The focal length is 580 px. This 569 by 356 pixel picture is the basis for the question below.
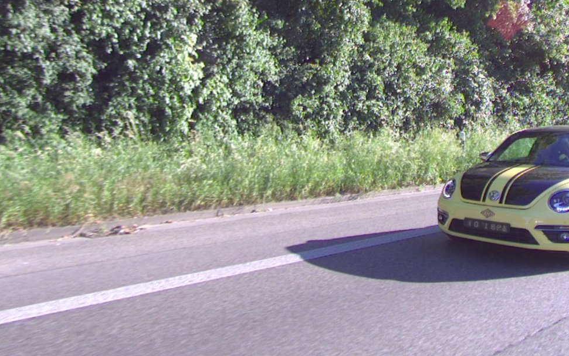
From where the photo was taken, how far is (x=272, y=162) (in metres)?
12.4

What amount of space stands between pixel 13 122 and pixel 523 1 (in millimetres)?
19853

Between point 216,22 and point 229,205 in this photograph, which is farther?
point 216,22

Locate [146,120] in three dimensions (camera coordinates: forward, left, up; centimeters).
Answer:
(1208, 290, 116)

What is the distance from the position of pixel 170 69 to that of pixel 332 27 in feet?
18.4

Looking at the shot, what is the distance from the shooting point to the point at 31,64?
10.8m

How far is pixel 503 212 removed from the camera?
6.72 m

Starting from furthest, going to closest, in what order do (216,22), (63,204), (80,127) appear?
(216,22) > (80,127) > (63,204)

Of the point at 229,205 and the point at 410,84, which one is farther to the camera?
the point at 410,84

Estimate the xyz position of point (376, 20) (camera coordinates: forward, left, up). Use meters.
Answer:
(19.29, -3.09, 5.08)

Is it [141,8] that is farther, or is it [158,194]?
[141,8]

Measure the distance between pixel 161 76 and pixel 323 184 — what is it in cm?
410

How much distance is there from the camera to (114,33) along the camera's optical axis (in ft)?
36.8

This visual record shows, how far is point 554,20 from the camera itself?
23.2m

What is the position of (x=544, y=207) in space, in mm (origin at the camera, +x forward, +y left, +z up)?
(6495, -2798, -294)

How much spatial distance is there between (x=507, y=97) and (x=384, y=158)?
35.5 ft

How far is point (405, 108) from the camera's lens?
59.5ft

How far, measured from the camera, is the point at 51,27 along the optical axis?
36.2ft

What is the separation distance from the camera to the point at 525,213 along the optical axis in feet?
21.5

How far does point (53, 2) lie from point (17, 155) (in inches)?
172

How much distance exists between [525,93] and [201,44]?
592 inches

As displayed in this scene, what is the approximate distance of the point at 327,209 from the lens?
997cm

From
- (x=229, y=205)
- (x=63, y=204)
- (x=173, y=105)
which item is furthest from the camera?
(x=173, y=105)
